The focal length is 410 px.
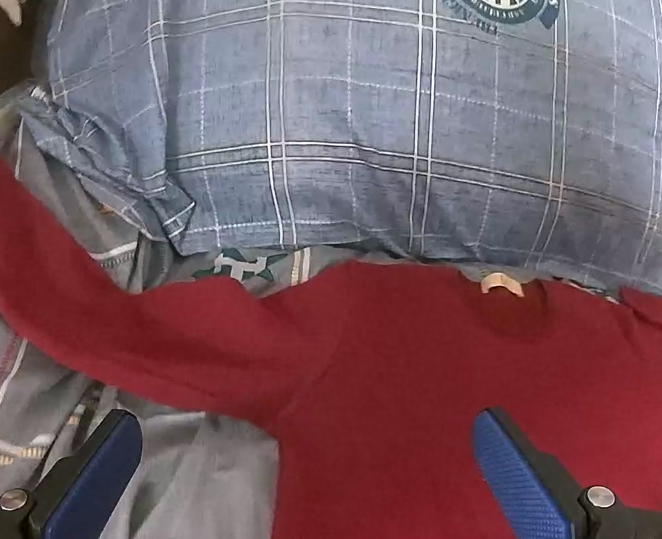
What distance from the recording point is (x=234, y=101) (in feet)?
1.437

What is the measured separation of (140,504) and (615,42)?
0.688 meters

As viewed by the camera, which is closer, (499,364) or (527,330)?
(499,364)

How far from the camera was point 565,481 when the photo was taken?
0.071 m

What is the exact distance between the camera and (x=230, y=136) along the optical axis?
1.469ft

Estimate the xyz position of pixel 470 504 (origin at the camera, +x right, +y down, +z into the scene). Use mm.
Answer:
(94, 151, 228)

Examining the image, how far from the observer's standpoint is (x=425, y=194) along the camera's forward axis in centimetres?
46.4

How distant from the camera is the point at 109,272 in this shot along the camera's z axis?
0.349 m

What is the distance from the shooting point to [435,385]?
0.993 ft

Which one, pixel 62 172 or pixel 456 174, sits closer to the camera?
pixel 62 172

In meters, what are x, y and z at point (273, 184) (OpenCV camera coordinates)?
(-0.066, -0.097, 0.464)

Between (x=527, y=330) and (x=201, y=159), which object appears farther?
(x=201, y=159)

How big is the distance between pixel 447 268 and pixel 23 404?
1.352ft

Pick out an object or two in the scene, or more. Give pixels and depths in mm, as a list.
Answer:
- red sweater [435, 438]: 267 mm
- blue checked pillow [402, 104]: 431 mm

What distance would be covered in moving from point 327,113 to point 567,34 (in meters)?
0.321

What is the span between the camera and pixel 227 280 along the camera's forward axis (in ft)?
1.169

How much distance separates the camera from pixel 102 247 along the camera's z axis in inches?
14.07

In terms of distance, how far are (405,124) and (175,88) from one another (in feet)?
0.887
